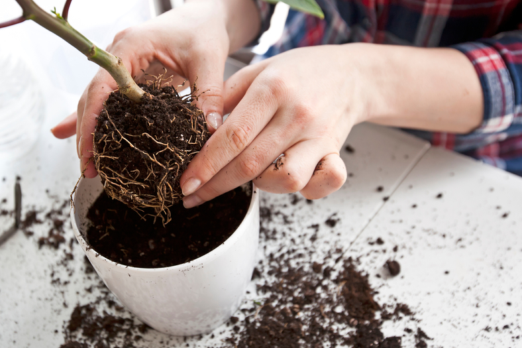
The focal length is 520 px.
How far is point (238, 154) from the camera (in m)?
0.413
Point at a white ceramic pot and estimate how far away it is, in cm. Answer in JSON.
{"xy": [180, 283], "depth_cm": 38.4}
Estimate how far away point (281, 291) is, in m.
0.489
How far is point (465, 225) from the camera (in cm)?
50.5
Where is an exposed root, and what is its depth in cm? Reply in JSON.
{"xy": [148, 146], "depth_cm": 39.1}
